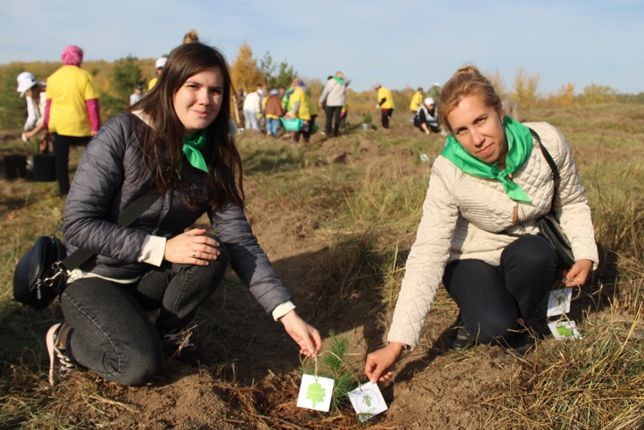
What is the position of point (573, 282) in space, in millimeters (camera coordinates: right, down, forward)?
(1107, 294, 2215)

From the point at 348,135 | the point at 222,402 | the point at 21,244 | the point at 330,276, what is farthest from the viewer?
the point at 348,135

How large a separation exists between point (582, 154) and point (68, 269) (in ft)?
24.6

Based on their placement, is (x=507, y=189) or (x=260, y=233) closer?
(x=507, y=189)

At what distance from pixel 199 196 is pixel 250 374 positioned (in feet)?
2.93

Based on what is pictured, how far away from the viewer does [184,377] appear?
2082mm

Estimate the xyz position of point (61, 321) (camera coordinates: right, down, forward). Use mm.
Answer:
(-1425, 580, 2750)

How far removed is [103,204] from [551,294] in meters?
2.01

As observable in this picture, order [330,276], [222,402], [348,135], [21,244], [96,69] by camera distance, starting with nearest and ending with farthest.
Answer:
[222,402] → [330,276] → [21,244] → [348,135] → [96,69]

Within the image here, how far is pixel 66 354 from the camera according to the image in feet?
7.09

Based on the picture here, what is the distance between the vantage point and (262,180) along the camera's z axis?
6.17 metres

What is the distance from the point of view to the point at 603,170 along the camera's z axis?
5203 mm

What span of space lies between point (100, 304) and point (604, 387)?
6.34 ft

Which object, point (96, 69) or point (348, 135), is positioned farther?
point (96, 69)

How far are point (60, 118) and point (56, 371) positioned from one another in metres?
4.03

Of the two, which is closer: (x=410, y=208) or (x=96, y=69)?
(x=410, y=208)

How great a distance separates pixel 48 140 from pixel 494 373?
7020 millimetres

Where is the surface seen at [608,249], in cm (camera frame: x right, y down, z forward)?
(169, 21, 298)

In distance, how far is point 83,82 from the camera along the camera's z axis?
538 cm

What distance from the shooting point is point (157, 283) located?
225 centimetres

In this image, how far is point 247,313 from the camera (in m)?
3.12

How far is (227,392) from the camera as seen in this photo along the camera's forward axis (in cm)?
211

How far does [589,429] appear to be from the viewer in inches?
67.5
